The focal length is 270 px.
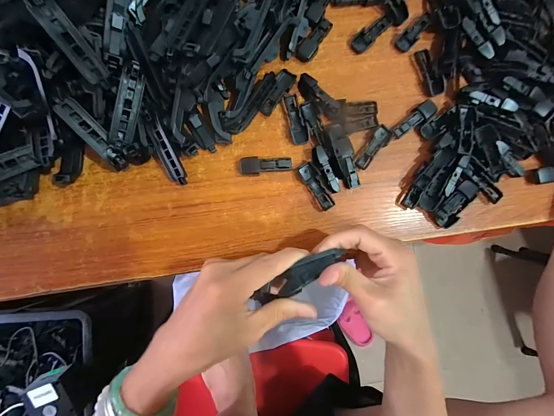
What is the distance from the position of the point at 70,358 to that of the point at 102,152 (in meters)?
0.529

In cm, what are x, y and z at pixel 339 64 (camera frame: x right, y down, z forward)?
(6.6, -15.3, 29.1)

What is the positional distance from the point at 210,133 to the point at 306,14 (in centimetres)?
15.9

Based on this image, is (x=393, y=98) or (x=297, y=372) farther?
(x=297, y=372)

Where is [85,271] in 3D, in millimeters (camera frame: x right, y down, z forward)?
(-178, 59, 253)

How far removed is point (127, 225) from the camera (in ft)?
0.858

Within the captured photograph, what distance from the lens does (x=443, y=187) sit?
0.277 m

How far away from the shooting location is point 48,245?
0.833 ft

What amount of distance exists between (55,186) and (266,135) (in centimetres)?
20.9

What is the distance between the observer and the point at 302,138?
0.921ft

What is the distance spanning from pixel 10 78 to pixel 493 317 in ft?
4.035

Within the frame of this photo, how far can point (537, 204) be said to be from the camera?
0.291m

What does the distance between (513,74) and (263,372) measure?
0.522m

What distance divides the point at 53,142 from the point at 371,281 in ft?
0.957

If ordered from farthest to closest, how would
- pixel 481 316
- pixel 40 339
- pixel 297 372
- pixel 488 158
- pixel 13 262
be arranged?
pixel 481 316 > pixel 40 339 > pixel 297 372 > pixel 488 158 > pixel 13 262

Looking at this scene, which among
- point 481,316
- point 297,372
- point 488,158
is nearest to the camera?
point 488,158

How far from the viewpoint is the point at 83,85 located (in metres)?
0.236

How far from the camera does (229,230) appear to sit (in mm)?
268

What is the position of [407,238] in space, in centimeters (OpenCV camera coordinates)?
(13.5, 3.2, 28.3)

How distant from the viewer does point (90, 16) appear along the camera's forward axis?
0.786ft

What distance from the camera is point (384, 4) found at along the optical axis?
0.951 feet

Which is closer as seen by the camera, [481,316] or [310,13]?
[310,13]

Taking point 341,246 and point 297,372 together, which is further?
point 297,372
